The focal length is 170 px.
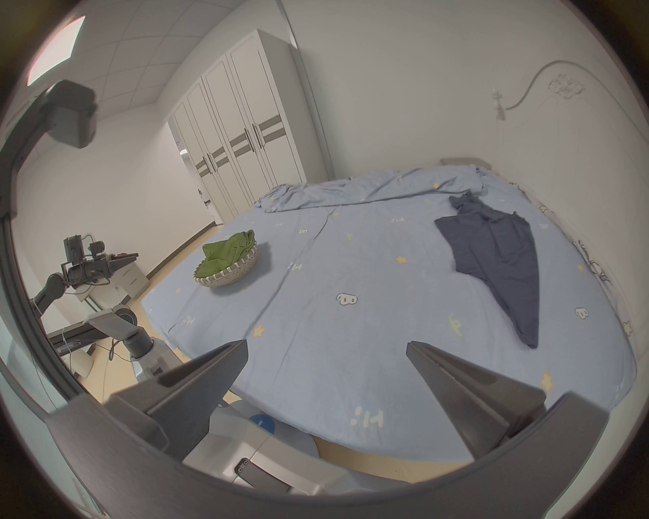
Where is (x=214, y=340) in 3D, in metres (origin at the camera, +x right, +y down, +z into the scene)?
(-0.296, 0.218, 0.400)

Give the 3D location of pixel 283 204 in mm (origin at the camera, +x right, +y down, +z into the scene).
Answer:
(-271, -371, 1135)

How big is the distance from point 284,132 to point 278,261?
1.272 meters

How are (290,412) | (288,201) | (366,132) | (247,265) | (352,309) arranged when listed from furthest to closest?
1. (366,132)
2. (288,201)
3. (247,265)
4. (352,309)
5. (290,412)

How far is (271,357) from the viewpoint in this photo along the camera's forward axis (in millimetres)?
333

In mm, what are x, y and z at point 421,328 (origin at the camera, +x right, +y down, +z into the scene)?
(190, 134, 302)

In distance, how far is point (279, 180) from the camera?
1.605 m

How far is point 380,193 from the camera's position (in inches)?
33.31

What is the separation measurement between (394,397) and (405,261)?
0.341 m

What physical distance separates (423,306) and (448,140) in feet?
5.766

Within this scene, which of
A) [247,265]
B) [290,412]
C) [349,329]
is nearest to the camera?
[290,412]

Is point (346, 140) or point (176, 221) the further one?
point (176, 221)

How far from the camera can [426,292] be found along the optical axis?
0.363m

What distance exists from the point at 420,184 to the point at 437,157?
39.86 inches

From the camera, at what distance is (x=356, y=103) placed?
1308mm

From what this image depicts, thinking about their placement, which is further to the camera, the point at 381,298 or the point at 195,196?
the point at 195,196

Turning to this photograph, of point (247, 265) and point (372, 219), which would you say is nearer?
point (247, 265)

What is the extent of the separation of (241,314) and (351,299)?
313 mm

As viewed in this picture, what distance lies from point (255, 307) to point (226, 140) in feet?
6.193

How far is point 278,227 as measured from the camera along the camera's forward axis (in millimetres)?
895

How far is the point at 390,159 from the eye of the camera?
1.553 metres

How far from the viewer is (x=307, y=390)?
26.6cm

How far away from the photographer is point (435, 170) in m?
0.810
